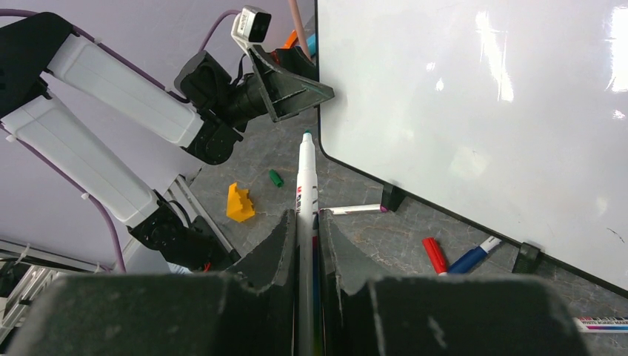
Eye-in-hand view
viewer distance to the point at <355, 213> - 42.4 centimetres
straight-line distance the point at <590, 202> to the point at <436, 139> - 12.9 centimetres
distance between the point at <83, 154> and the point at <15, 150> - 35.7 centimetres
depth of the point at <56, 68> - 35.2 centimetres
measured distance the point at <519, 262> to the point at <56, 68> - 50.4 centimetres
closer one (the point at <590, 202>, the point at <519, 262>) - the point at <590, 202>
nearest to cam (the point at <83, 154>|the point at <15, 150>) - the point at <83, 154>
